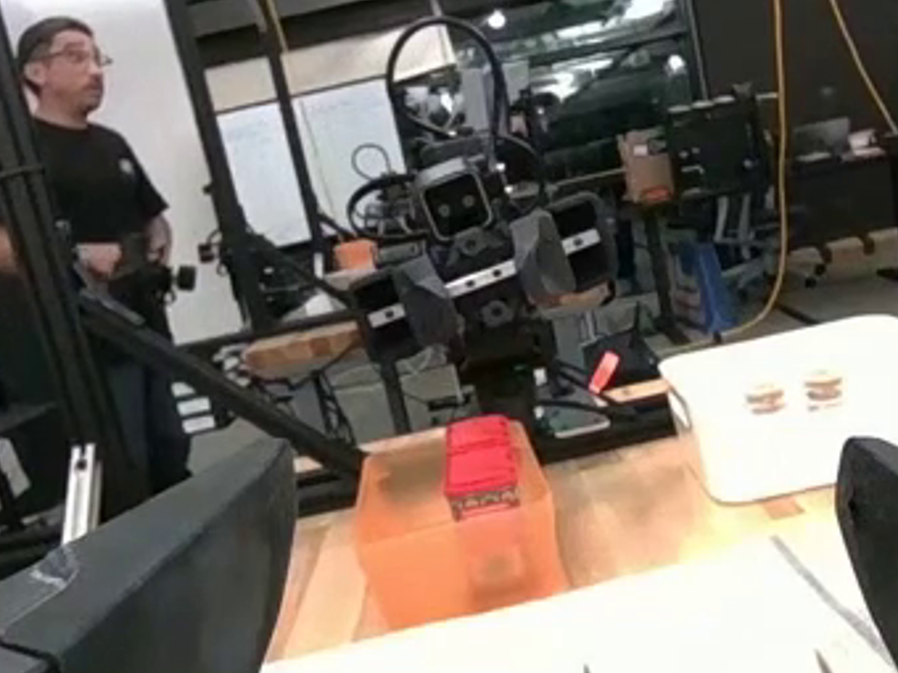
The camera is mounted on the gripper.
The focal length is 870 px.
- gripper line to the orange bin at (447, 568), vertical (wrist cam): 10.2 inches down
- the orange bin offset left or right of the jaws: 1.9 inches left
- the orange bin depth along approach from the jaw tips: 13.5 inches
